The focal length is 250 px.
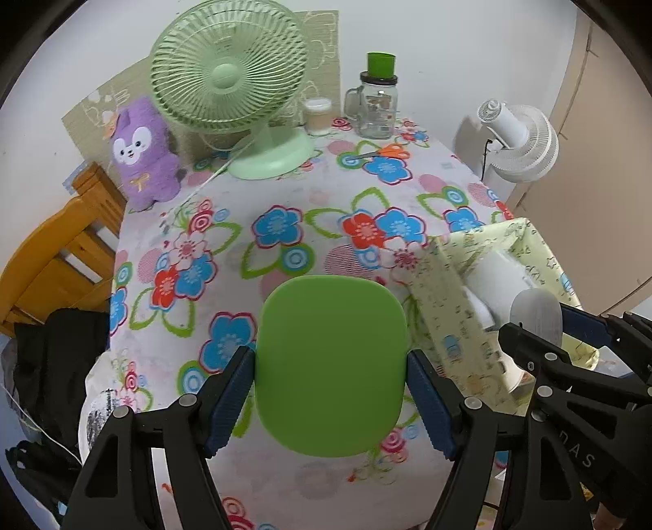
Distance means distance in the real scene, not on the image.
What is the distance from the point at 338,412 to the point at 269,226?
0.300 meters

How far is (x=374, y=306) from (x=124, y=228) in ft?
1.755

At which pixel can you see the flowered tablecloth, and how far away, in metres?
[285, 228], 0.348 metres

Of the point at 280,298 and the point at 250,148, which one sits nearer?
the point at 280,298

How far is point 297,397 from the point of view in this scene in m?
0.105

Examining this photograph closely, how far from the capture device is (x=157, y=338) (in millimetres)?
277

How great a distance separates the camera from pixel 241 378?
0.092 metres

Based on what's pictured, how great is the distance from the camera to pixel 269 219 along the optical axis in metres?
0.357

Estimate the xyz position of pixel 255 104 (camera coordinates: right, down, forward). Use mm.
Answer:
(-95, -233, 252)

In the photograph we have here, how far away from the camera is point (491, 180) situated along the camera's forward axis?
3.242ft

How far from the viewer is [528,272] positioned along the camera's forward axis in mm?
232

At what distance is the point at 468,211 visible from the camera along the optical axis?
1.156ft

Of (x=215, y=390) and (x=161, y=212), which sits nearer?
(x=215, y=390)

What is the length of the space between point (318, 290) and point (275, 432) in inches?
2.81

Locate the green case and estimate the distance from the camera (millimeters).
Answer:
[331,365], 108 millimeters

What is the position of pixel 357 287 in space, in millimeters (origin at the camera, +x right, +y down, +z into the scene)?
(14, 1, 116)

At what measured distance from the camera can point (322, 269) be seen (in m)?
0.313
